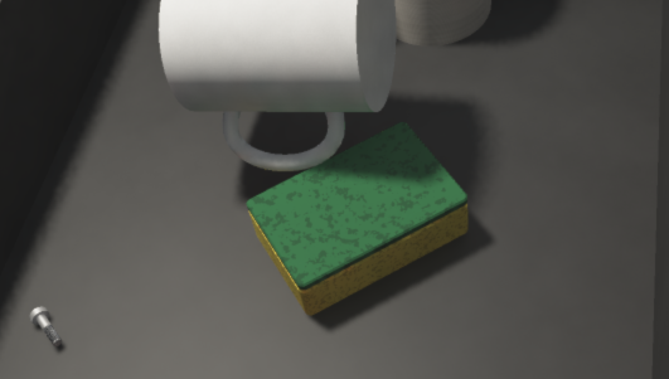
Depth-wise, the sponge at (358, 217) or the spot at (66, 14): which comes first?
The sponge at (358, 217).
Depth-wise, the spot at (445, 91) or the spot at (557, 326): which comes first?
The spot at (557, 326).
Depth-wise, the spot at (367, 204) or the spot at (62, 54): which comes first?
The spot at (367, 204).
